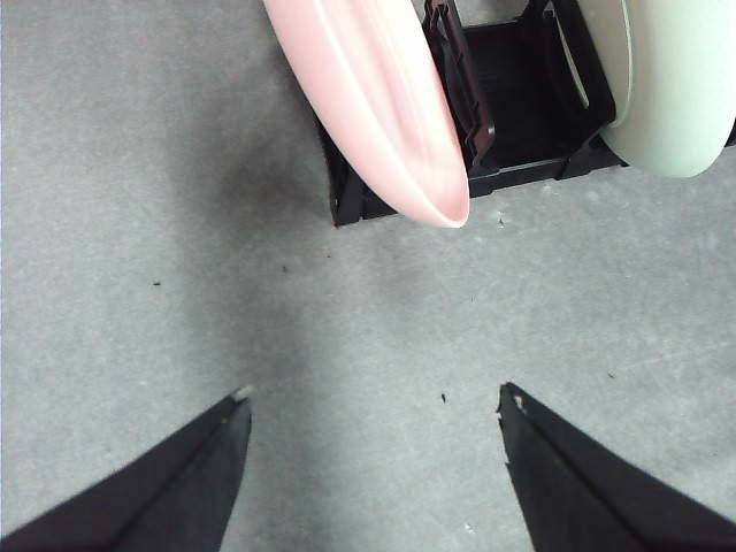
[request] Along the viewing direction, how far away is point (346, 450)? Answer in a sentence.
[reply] Looking through the camera, point (346, 450) is about 11.8 inches away.
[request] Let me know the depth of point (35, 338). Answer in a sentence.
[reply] From the lens, point (35, 338) is about 11.3 inches away.
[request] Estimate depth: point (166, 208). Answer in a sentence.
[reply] The camera sees point (166, 208) at a depth of 12.4 inches.
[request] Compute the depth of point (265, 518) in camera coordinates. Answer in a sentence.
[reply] Along the camera's viewing axis, point (265, 518) is 11.2 inches out.
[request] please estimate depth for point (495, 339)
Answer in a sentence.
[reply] The photo places point (495, 339) at a depth of 13.0 inches.
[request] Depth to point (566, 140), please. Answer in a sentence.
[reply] The camera's distance to point (566, 140) comes out to 13.5 inches.
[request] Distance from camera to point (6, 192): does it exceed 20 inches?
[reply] no
